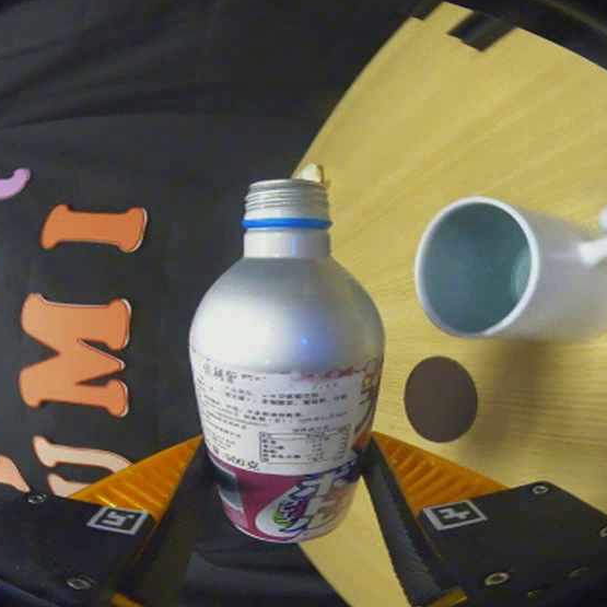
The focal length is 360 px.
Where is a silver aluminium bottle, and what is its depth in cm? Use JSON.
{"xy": [287, 345], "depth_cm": 9.2}
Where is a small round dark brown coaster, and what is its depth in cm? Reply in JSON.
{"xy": [441, 399], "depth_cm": 21.5}
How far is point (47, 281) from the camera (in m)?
0.604
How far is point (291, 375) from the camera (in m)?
0.093
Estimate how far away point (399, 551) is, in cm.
7.0
